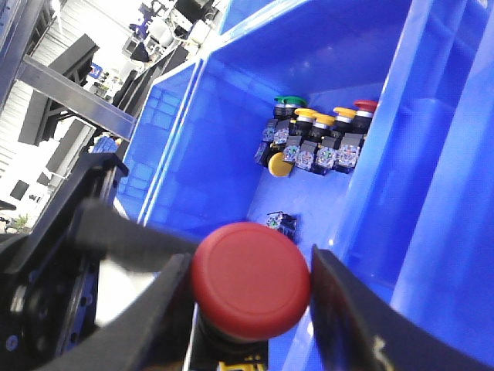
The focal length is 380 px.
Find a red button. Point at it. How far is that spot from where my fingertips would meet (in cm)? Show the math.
Where the fingertips would meet: at (252, 280), depth ≈ 11.7 cm
Red button: at (251, 277), depth ≈ 10.3 cm
Forward = object depth - fingertip depth = 10.3 - 11.7 = -1.4 cm
Right of the fingertips ≈ 0.0 cm
Down from the fingertips ≈ -0.4 cm
Distance = √(forward² + right² + down²) = √((-1.4)² + 0.0² + (-0.4)²) = 1.5 cm
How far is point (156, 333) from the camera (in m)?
0.075
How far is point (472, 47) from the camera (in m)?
0.210
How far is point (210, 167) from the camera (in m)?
0.592
